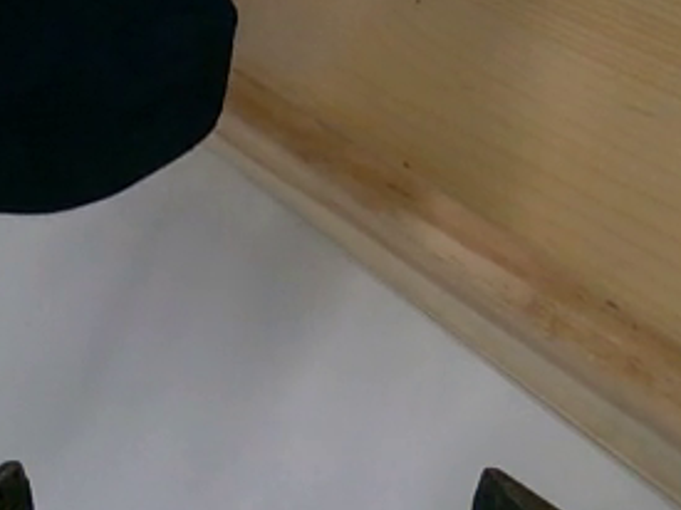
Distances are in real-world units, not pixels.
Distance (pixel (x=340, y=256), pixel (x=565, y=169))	3.0 in
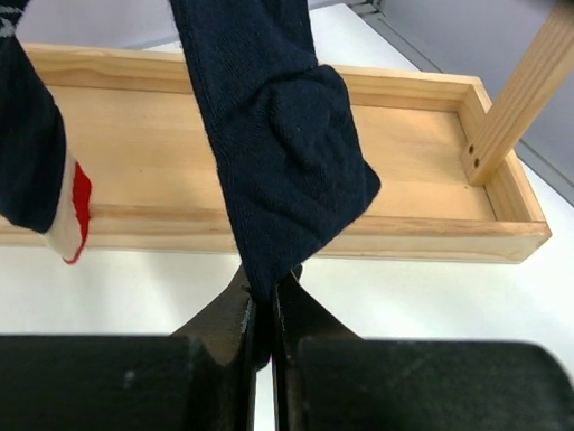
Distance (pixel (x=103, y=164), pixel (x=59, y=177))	8.6 in
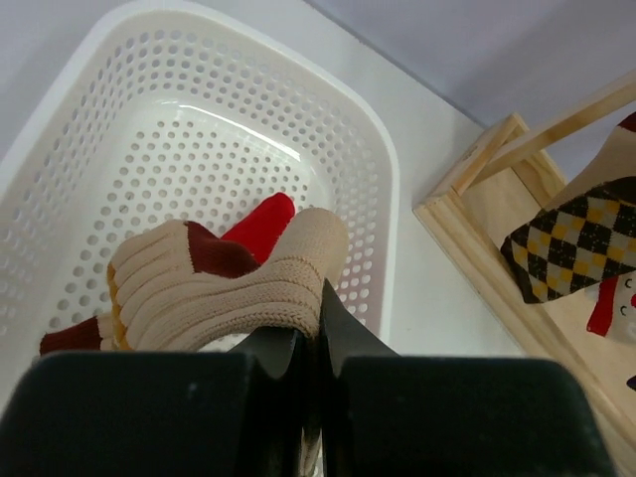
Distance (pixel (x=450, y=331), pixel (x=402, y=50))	14.6 in
